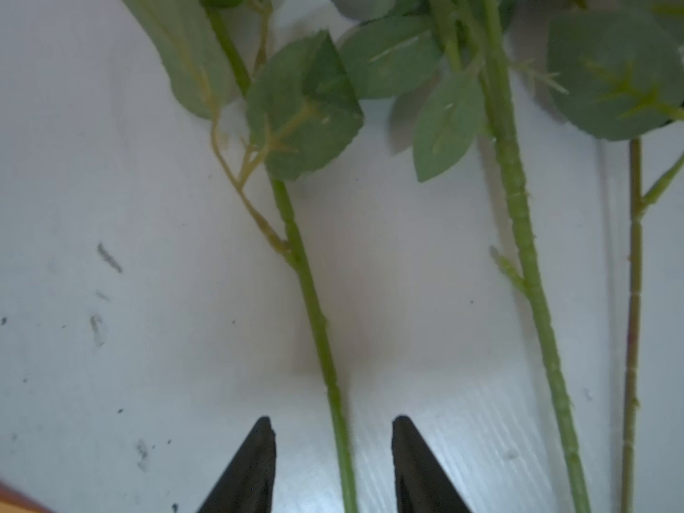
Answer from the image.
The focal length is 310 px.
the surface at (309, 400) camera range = 11.4 cm
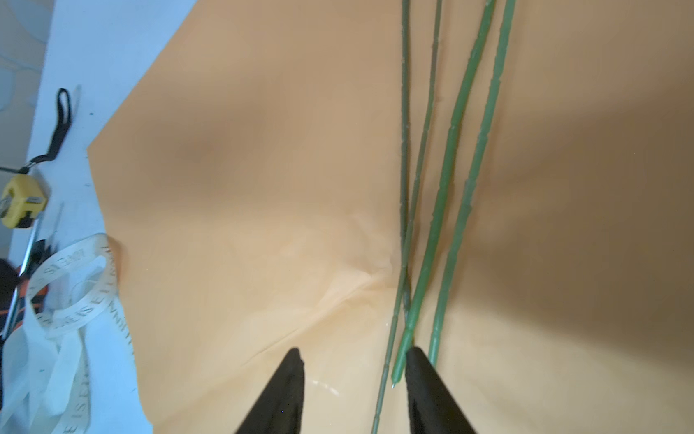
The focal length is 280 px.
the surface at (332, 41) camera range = 19.9 cm
